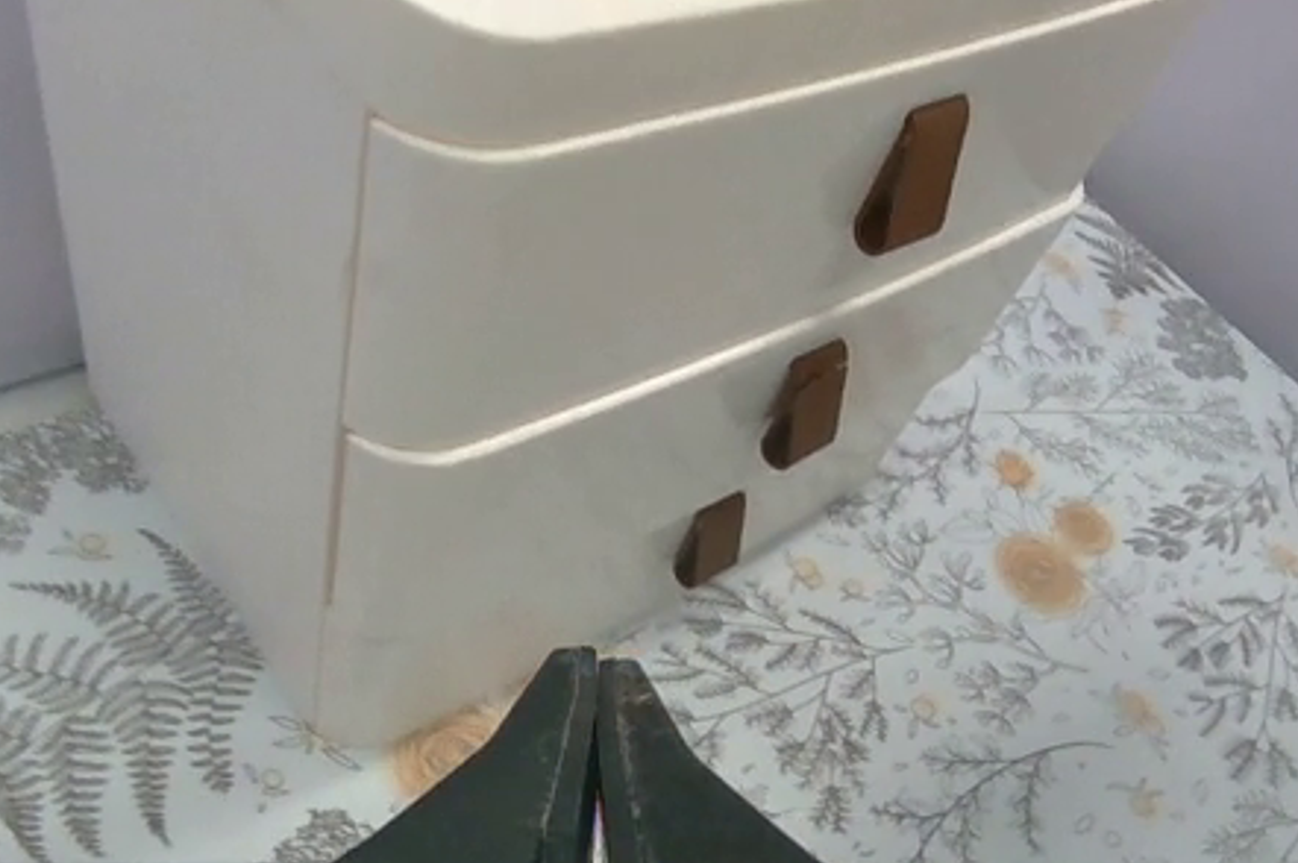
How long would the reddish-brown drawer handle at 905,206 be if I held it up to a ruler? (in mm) Around 38 mm long.
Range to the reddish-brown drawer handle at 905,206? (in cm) About 26.9 cm.
